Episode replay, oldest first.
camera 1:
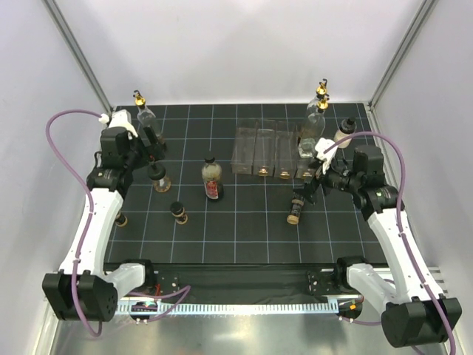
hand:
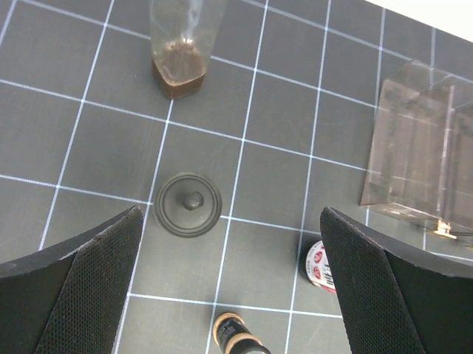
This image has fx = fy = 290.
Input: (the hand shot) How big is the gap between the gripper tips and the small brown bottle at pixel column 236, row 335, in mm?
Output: 200 millimetres.
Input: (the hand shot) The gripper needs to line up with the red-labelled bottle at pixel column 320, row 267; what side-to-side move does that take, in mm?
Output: 101 millimetres right.
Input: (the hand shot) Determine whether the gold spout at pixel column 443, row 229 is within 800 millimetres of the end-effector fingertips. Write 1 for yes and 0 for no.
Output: 1
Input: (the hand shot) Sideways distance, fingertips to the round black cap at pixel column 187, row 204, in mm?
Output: 35 millimetres left.
